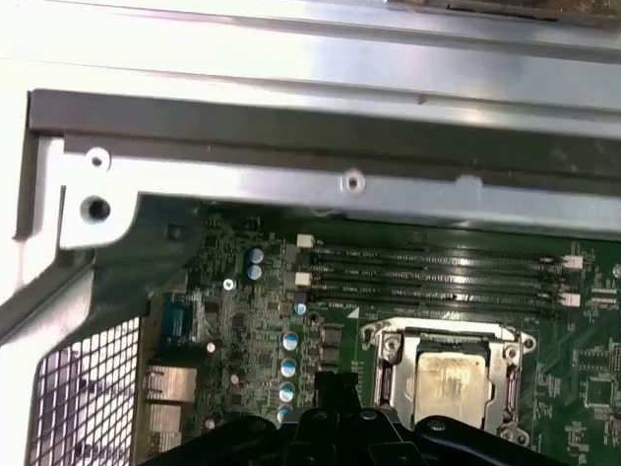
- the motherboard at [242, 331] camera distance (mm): 222
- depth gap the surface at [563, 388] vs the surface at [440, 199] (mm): 149
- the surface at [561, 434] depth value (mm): 225
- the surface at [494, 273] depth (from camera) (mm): 225
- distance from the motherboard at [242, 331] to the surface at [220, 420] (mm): 51
